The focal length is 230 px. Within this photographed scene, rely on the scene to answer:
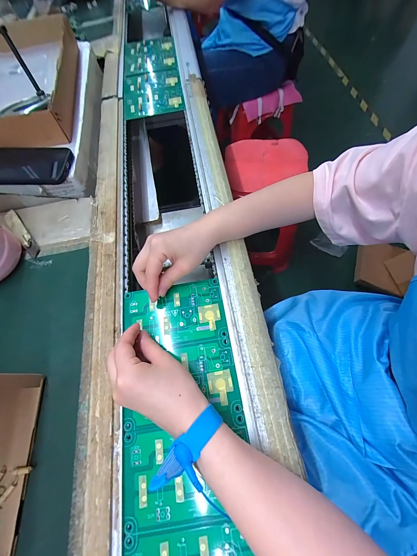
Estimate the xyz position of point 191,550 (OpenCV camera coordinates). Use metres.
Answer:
(-0.016, 0.257, 0.218)

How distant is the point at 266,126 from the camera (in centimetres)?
101.1

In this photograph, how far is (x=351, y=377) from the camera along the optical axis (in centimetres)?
37.9

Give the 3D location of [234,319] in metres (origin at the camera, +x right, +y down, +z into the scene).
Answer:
(0.033, 0.053, 0.296)

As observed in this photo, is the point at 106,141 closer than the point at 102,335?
No

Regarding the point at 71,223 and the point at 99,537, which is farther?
the point at 71,223

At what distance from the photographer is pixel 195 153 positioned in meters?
0.425

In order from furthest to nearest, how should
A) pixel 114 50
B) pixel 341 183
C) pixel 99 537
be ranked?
1. pixel 114 50
2. pixel 341 183
3. pixel 99 537

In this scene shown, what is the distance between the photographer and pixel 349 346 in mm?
409

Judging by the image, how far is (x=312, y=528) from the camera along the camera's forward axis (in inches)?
7.00

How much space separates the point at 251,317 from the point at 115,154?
391mm

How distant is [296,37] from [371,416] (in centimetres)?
109.6

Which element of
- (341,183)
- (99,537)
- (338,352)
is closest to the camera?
(99,537)

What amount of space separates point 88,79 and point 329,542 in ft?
2.540

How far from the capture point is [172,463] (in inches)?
7.84

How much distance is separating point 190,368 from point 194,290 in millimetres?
102

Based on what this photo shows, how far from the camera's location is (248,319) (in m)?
0.292

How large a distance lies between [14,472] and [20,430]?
0.118 feet

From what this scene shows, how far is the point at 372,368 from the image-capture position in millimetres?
345

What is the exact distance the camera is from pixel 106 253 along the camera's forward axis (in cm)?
34.4

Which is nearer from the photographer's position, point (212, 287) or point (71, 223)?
point (212, 287)

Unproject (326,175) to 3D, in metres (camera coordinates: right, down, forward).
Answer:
(0.170, -0.148, 0.328)

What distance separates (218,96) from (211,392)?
111.2 centimetres
